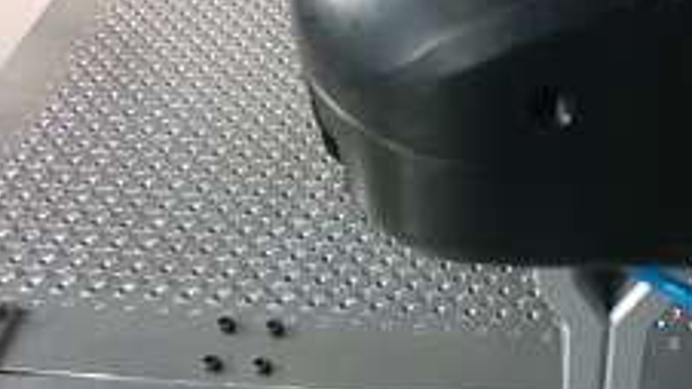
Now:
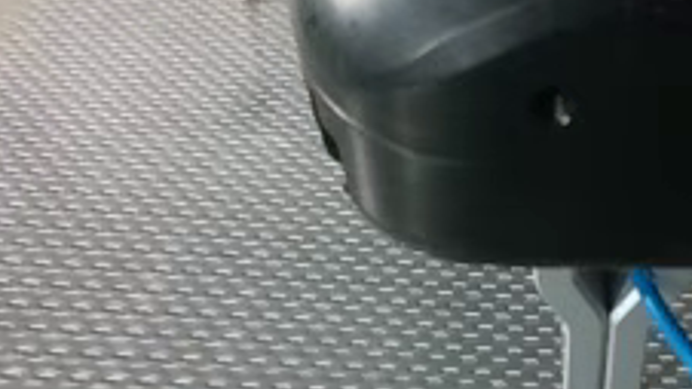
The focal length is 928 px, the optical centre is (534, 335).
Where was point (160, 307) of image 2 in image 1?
[318, 233]
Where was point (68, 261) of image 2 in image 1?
[231, 187]
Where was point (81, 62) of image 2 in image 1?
out of view
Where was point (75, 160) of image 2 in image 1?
[226, 89]
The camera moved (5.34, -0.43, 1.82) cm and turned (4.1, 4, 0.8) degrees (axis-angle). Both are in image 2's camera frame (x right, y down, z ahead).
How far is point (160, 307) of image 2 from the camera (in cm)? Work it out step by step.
Same point in image 1: (318, 233)
Lens distortion: small
Corrected for the turn = (318, 233) rotated by (-4.1, -4, -0.8) degrees = (249, 302)
Disparity in x = 249 - 160 = 89 px
Pixels from centre = 249 - 534 = -285 px
Depth = (focal length × move right - pixels from centre × move ahead) / disparity = (928 × 5.34 - (-285) × 1.82) / 89 = (4955.52 - (-518.7)) / 89 = 5474.22 / 89 = 61.5 cm
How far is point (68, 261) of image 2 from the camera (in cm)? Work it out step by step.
Same point in image 1: (231, 187)
Lens distortion: small
Corrected for the turn = (231, 187) rotated by (-4.1, -4, -0.8) degrees = (159, 256)
Disparity in x = 159 - 68 = 91 px
Pixels from centre = 159 - 534 = -375 px
Depth = (focal length × move right - pixels from centre × move ahead) / disparity = (928 × 5.34 - (-375) × 1.82) / 91 = (4955.52 - (-682.5)) / 91 = 5638.02 / 91 = 62.0 cm
